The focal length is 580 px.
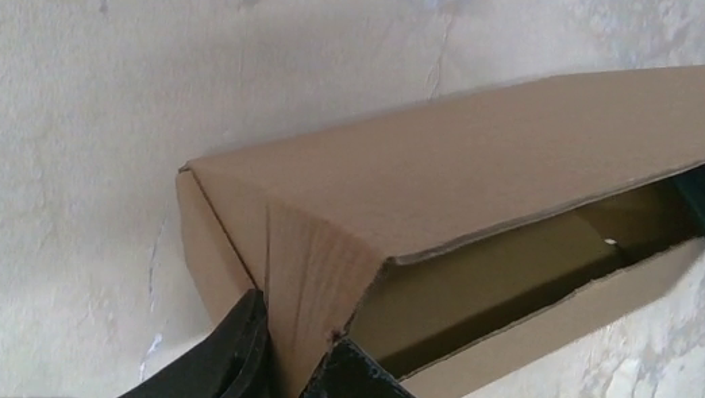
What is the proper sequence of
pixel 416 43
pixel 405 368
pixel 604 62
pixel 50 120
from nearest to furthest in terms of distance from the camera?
1. pixel 50 120
2. pixel 405 368
3. pixel 416 43
4. pixel 604 62

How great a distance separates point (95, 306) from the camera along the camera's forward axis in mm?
208

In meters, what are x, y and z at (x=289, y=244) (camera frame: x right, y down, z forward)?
(-0.013, 0.009, 0.119)

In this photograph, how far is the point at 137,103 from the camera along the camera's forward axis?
0.211 metres

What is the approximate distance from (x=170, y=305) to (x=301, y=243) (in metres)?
0.128

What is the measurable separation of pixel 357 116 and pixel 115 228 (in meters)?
0.111

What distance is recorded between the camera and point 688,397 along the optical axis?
15.06 inches

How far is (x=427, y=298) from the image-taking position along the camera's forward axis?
251 millimetres

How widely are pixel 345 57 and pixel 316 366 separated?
178 mm

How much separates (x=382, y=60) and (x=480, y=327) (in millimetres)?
125

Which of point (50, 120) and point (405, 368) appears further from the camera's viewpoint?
point (405, 368)

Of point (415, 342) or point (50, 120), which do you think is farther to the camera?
point (415, 342)

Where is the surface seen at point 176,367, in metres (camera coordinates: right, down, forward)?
(-0.028, 0.027, 0.090)

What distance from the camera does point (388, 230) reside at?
0.329 feet

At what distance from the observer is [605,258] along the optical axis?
29.7cm

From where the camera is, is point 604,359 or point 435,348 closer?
point 435,348

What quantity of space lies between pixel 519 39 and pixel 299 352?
9.25 inches

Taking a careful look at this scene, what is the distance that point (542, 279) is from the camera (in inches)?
10.93

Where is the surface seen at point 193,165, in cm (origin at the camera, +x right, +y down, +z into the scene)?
(-5.9, -1.2, 21.1)

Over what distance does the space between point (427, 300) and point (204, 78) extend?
0.130 meters

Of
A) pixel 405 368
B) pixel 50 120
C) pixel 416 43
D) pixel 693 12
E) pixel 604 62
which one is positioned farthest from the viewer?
pixel 693 12

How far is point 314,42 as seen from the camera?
0.800 ft

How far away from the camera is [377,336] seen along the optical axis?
9.35 inches
